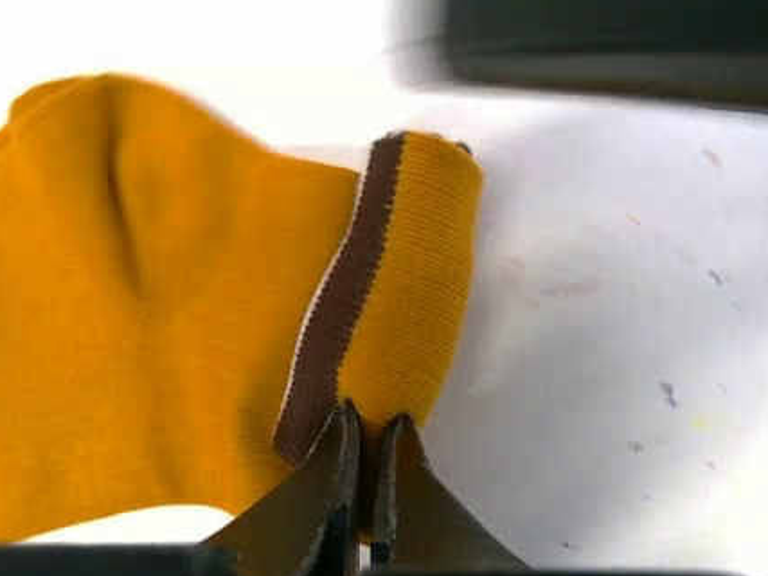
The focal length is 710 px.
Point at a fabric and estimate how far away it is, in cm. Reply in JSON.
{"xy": [72, 317], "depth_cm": 15.7}
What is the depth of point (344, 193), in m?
0.162
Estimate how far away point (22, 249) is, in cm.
15.5
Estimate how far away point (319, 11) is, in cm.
16.8
